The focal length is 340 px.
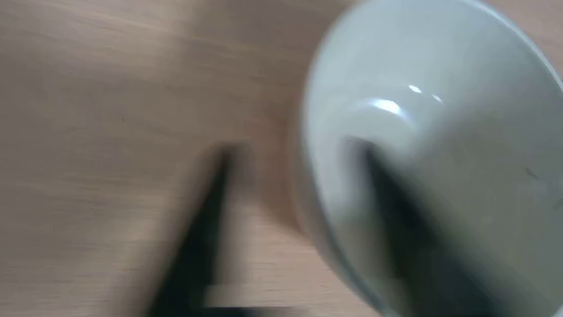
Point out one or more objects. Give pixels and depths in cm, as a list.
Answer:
- bowl (449, 172): 17.8 cm

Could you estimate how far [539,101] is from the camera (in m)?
0.16

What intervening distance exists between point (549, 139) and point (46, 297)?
244 mm

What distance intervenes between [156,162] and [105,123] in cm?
3.1

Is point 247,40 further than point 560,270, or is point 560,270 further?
point 247,40

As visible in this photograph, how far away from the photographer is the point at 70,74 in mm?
160

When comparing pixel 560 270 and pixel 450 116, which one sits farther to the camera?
pixel 450 116

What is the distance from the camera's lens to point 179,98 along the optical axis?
176 mm

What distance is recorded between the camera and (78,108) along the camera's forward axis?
159mm

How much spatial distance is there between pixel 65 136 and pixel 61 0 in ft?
0.23

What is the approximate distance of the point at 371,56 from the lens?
0.533ft

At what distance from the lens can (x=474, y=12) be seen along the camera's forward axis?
147mm

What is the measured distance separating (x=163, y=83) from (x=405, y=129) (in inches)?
5.04

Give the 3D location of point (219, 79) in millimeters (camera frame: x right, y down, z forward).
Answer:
(-34, -44, 184)

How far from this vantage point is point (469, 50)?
0.533 ft

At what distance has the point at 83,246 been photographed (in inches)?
5.96

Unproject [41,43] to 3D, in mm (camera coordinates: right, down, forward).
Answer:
(-116, -56, 158)
